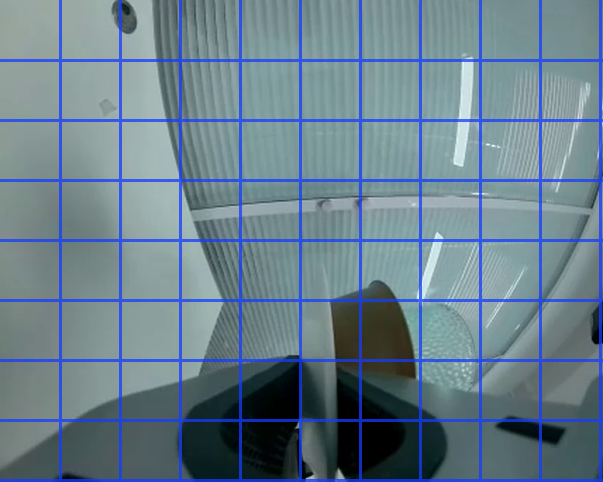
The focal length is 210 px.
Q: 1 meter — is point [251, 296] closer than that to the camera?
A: yes
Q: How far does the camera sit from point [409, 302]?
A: approx. 0.741 meters
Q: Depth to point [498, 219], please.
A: approx. 0.575 meters
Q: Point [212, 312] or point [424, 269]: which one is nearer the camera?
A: point [212, 312]
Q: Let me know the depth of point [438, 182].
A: approx. 0.527 meters
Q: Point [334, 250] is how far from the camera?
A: approx. 0.629 meters
